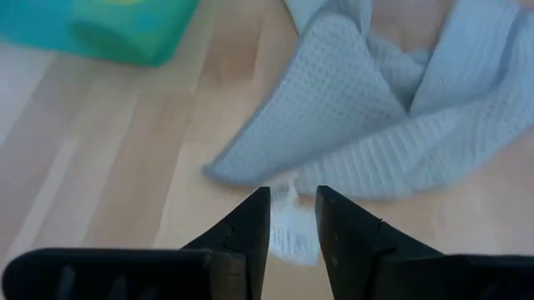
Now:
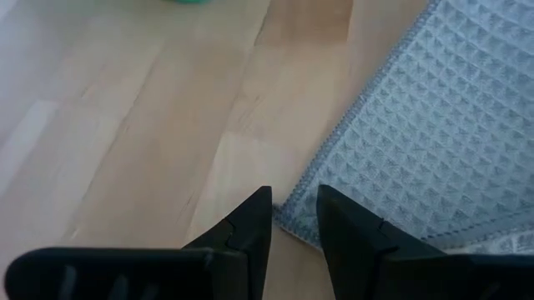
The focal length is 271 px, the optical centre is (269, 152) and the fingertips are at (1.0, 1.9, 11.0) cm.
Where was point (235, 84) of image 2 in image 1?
[186, 114]
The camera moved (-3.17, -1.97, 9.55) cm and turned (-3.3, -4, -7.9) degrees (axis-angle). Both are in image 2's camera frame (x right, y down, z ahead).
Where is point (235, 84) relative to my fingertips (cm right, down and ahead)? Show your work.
In image 1: (186, 114)
Lens distortion: small
Corrected for the turn = (186, 114) rotated by (3.3, 4, 7.9) degrees = (212, 89)
Shift in x = 212 - 235 = -23 px
Pixels from centre = 212 - 269 = -57 px
Depth = (focal length · move right - pixels from centre · move ahead) / shift = (271 · (-3.17) - (-57) · 9.55) / (-23) = (-859.07 - (-544.35)) / (-23) = -314.72 / (-23) = 13.7 cm
Right of the camera = (x - centre x) · depth / focal length = (235 - 269) · 13.7 / 271 = -1.7 cm
Down from the camera = (y - centre y) · depth / focal length = (84 - 152) · 13.7 / 271 = -3.4 cm
From the fingertips = (right, down, depth) - fingertips = (-1.7, -3.4, 13.7) - (1.0, 1.9, 11.0) = (-2.7, -5.3, 2.7) cm
Between the fingers? no
